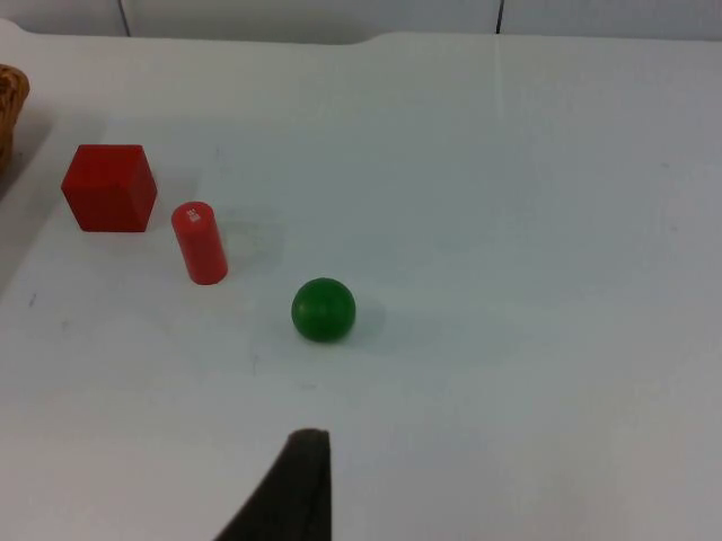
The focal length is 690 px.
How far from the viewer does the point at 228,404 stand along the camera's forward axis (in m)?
0.446

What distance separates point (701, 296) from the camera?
498 mm

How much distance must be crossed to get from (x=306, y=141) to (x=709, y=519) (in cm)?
42.9

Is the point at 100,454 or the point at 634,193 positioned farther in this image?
the point at 634,193

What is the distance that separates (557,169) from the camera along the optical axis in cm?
59.1

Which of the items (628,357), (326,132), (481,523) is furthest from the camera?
(326,132)

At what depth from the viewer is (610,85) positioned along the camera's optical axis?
2.207 ft

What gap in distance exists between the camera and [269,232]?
54.7 cm

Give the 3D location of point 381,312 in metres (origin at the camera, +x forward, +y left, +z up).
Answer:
(0.492, -0.016, -0.017)

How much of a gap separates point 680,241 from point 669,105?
0.601 ft

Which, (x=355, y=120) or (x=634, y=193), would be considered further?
(x=355, y=120)

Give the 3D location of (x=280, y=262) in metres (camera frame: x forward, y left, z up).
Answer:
(0.526, 0.061, 0.021)

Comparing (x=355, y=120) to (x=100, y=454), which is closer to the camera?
(x=100, y=454)

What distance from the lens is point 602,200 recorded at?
22.26 inches

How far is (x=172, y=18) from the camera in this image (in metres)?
0.761

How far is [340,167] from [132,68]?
0.264 m

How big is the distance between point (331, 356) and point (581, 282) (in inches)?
7.64

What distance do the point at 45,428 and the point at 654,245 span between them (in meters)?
0.451

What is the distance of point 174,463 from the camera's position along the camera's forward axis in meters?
0.419

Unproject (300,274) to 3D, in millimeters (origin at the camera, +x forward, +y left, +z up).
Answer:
(518, 44, 12)

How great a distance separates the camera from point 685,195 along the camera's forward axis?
22.36 inches

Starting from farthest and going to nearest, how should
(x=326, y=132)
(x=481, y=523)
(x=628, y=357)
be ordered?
1. (x=326, y=132)
2. (x=628, y=357)
3. (x=481, y=523)

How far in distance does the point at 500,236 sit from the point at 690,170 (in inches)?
7.30
